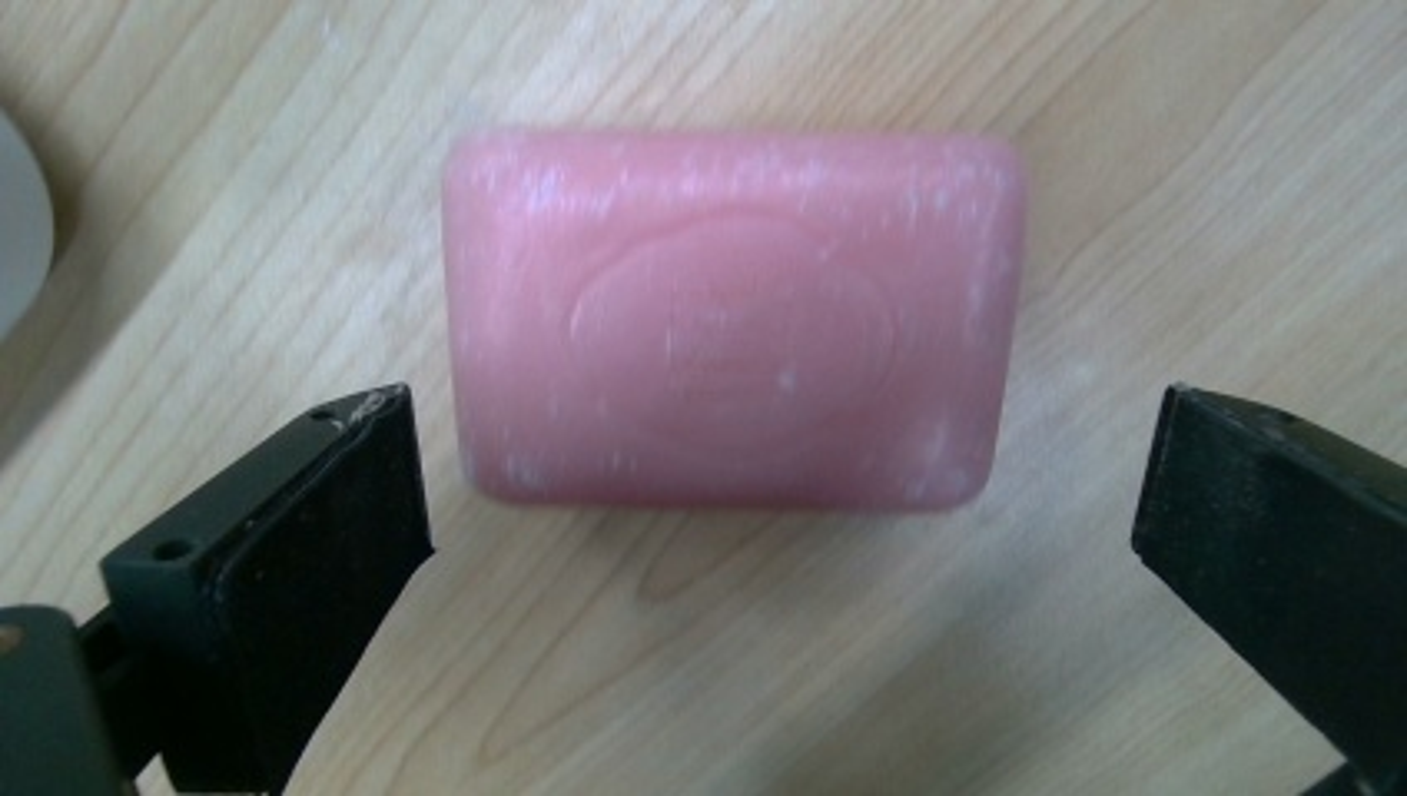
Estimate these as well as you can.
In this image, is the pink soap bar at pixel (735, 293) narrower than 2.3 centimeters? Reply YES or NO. NO
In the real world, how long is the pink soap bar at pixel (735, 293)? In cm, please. 7
